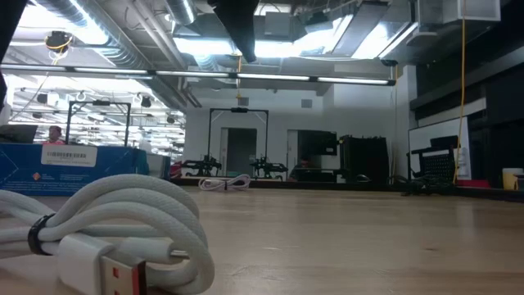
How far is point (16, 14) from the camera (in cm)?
38.1
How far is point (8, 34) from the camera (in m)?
0.380
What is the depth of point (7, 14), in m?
0.372
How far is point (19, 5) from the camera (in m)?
0.380
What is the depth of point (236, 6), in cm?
31.7
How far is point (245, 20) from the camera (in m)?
0.334
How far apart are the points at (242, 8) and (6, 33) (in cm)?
34.2
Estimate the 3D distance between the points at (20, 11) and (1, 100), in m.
0.130
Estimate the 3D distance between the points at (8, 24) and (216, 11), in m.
0.313
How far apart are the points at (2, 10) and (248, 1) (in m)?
0.345
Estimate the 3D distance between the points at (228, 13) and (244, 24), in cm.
2.2
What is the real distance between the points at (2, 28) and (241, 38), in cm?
33.7
